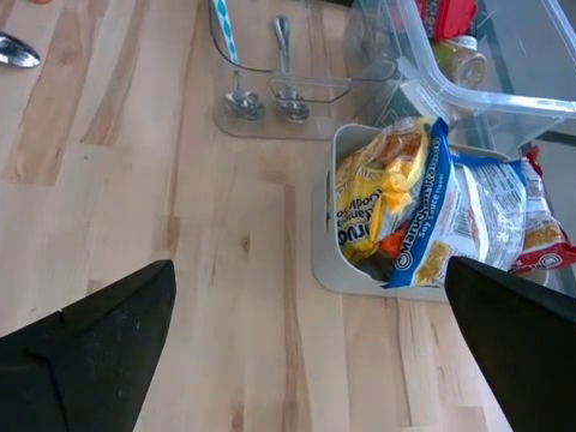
If the hand keeps moving straight where it points, how far until the fingertips are level with the small grey bin at (324, 259), in centimetres? Round it.

21 centimetres

Which way is the small grey bin at (324, 259), left or right of the gripper jaws?

right

